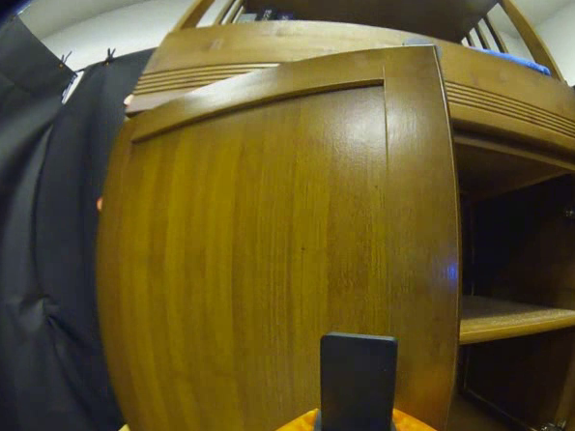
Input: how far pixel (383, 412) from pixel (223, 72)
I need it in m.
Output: 0.303 metres.
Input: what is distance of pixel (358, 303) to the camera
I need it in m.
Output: 0.135 metres.
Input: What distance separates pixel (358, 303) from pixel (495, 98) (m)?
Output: 0.289 metres.
